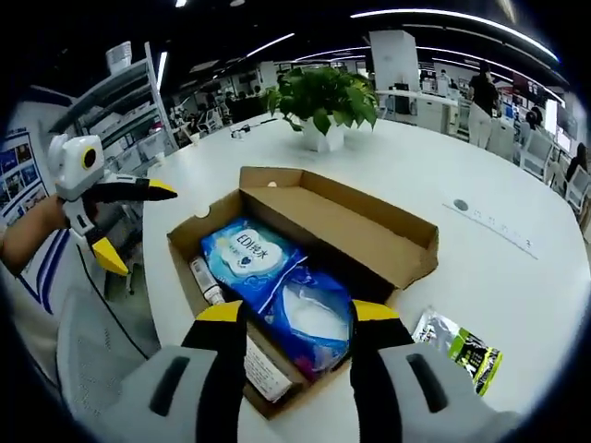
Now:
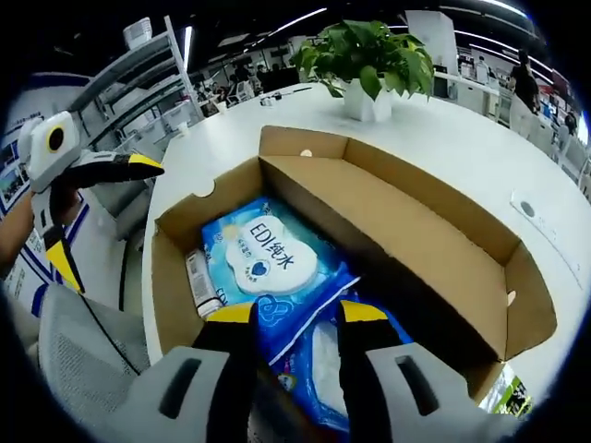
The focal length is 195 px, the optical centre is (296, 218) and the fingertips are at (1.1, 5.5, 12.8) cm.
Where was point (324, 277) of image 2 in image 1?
[287, 260]
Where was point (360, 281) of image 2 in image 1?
[308, 258]
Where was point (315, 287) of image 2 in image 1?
[282, 267]
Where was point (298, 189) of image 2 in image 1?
[268, 210]
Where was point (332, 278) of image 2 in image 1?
[291, 259]
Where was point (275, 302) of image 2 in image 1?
[258, 279]
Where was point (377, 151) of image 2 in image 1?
[324, 179]
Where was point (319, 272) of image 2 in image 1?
[284, 259]
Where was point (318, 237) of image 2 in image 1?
[281, 238]
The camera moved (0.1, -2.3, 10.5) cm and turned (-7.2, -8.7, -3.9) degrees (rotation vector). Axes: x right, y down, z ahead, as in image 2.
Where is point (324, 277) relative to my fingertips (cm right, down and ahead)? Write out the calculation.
In image 1: (287, 260)
Lens distortion: small
Without the rotation = (287, 260) rotated by (7.2, 8.7, 3.9) degrees = (315, 235)
Parallax in y = 235 − 277 = -42 px
Pixels from centre = 235 − 218 = 17 px
Depth = (focal length × move down − pixels from centre × move ahead) / parallax = (195 × (-2.3) − 17 × 10.5) / (-42) = (-448.5 − 178.5) / (-42) = -627 / (-42) = 14.9 cm
Right of the camera ≈ 2.2 cm
Down from the camera ≈ 4.7 cm
Offset = (right, down, depth) − fingertips = (2.2, 4.7, 14.9) − (1.1, 5.5, 12.8) = (1.1, -0.8, 2.1) cm
Between the fingers? no
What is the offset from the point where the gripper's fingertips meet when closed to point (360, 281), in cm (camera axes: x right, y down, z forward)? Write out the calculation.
In image 1: (308, 258)
Lens distortion: small
Without the rotation = (308, 258) rotated by (7.2, 8.7, 3.9) degrees = (336, 235)
Parallax in y = 235 − 281 = -46 px
Pixels from centre = 235 − 218 = 17 px
Depth = (focal length × move down − pixels from centre × move ahead) / parallax = (195 × (-2.3) − 17 × 10.5) / (-46) = (-448.5 − 178.5) / (-46) = -627 / (-46) = 13.6 cm
Right of the camera ≈ 4.8 cm
Down from the camera ≈ 4.7 cm
Offset = (right, down, depth) − fingertips = (4.8, 4.7, 13.6) − (1.1, 5.5, 12.8) = (3.7, -0.8, 0.8) cm
Between the fingers? maybe
